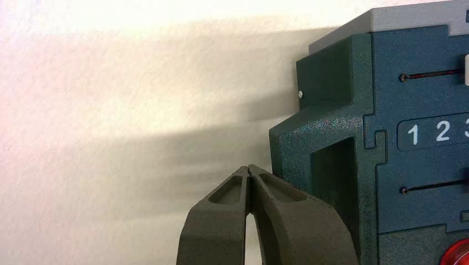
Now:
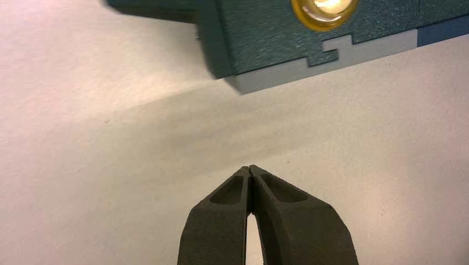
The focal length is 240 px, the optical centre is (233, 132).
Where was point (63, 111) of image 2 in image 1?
[151, 229]
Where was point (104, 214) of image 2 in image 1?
out of view
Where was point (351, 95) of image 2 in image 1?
hidden
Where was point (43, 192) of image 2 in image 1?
out of view
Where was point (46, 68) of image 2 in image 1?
[146, 190]
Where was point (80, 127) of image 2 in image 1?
[162, 245]
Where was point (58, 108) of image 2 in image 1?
[147, 226]
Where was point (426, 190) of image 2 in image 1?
out of view
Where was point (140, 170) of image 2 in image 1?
out of view
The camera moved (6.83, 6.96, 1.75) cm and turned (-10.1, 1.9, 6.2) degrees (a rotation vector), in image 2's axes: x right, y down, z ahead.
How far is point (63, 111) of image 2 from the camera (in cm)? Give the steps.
Match in image 1: (151, 229)
Lens distortion: small
Without the rotation = (151, 229) rotated by (10.1, -1.9, -6.2) degrees = (155, 192)
Disparity in x = 155 - 63 = 92 px
Pixels from centre = 155 - 233 = -78 px
Depth = (focal length × move right - pixels from centre × move ahead) / disparity = (240 × 6.83 - (-78) × 1.75) / 92 = (1639.2 - (-136.5)) / 92 = 1775.7 / 92 = 19.3 cm
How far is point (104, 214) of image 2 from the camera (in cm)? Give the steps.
Match in image 1: out of view, so can't triangulate
Estimated depth ≈ 22.2 cm
